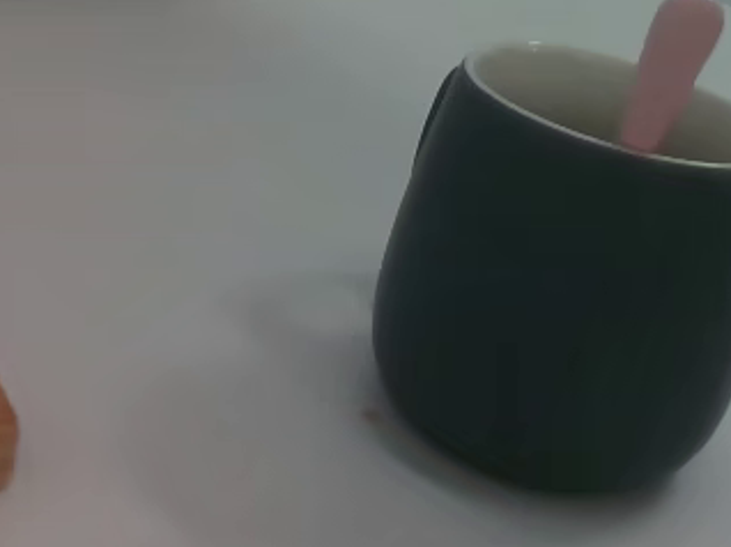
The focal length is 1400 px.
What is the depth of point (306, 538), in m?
0.292
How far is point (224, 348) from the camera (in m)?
0.358
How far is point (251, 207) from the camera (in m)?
0.442
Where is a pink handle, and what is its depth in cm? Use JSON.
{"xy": [688, 26], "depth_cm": 35.0}
